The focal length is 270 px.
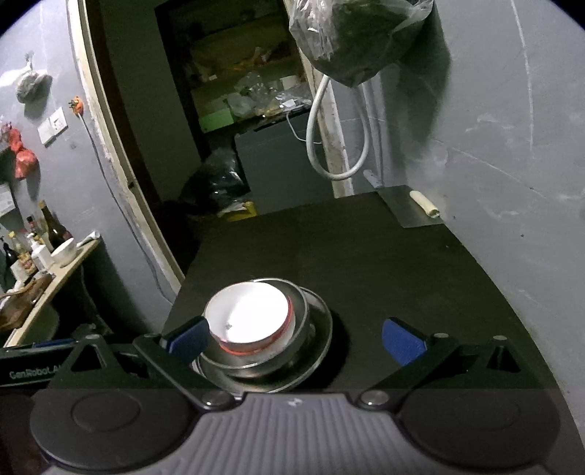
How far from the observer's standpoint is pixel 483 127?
23.6 centimetres

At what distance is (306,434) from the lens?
44mm

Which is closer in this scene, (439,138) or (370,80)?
(439,138)

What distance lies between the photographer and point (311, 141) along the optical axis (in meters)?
0.636

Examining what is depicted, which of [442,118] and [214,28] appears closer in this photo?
[442,118]

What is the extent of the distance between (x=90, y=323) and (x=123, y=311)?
187 millimetres

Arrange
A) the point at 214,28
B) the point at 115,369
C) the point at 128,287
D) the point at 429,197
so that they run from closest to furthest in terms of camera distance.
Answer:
the point at 115,369
the point at 429,197
the point at 128,287
the point at 214,28

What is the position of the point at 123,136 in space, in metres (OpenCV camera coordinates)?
(-0.636, -0.430, 0.770)

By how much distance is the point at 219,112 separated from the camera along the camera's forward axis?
1.687 m

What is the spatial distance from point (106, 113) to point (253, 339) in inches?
37.43

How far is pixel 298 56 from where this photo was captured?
1.568m

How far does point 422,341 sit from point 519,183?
0.783 feet

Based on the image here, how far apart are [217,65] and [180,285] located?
1579 mm

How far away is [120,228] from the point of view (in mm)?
877

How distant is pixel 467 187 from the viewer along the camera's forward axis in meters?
0.318

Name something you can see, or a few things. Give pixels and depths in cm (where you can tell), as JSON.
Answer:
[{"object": "steel bowl", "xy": [300, 329], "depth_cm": 24.5}, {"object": "red band", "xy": [248, 351]}, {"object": "pale roll", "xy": [424, 205], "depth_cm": 45.5}, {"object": "black table", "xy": [366, 256], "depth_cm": 40.3}, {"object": "steel plate", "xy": [324, 347], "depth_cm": 24.8}]

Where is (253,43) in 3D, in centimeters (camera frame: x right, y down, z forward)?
(-31.8, -150.5, 148.2)

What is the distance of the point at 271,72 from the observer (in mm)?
1645
